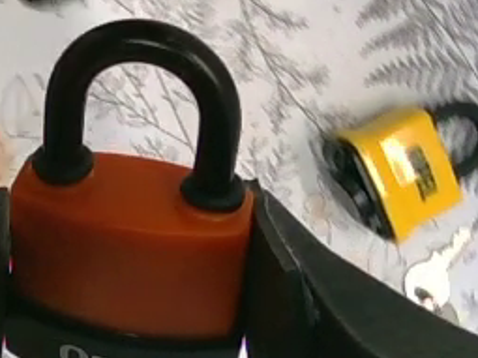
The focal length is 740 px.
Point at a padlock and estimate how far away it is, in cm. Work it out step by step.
Pixel: (130, 242)
Edges: (11, 196), (252, 218)
Apparent span = √((252 − 11)² + (218 − 196)²) = 242 px
Real span ≈ 4.1 cm
Depth = focal length × real span ÷ apparent span = 740 × 4.1 ÷ 242 = 12.5 cm
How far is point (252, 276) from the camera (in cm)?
12.4
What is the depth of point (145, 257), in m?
0.12
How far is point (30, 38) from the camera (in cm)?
31.1
